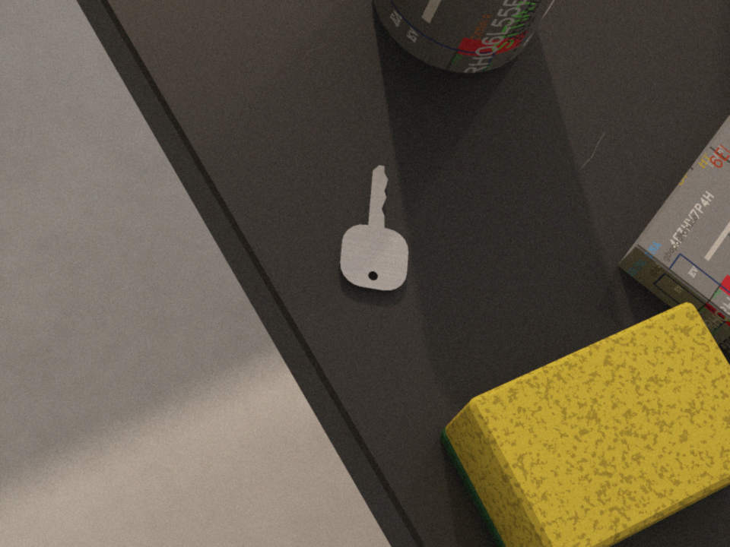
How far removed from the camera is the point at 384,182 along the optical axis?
60.5cm

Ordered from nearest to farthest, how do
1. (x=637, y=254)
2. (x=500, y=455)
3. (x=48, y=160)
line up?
(x=500, y=455), (x=637, y=254), (x=48, y=160)

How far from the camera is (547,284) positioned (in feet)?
1.995

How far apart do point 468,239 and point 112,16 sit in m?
0.173

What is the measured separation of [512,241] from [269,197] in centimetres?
10.2

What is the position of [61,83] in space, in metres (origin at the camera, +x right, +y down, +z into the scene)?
(-0.263, -0.165, 1.290)

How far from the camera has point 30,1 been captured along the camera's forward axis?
4.314ft

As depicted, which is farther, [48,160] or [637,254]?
[48,160]

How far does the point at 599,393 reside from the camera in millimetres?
548

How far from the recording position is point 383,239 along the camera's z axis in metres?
0.594

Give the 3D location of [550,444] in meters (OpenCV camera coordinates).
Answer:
(0.067, 0.062, 0.535)

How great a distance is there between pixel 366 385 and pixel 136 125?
30.15 inches

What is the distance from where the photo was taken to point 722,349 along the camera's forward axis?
61.6cm

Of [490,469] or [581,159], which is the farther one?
[581,159]

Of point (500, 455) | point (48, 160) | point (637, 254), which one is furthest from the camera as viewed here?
point (48, 160)

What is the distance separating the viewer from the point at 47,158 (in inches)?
49.55

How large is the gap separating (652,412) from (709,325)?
0.251 feet

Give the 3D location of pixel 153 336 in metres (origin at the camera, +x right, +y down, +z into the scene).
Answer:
(-0.174, 0.052, 1.218)

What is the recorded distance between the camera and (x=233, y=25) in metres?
0.622

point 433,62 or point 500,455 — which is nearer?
point 500,455

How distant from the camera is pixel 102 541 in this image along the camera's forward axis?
1.142 meters

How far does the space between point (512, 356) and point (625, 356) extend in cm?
5.2

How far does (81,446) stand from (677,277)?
2.228 feet
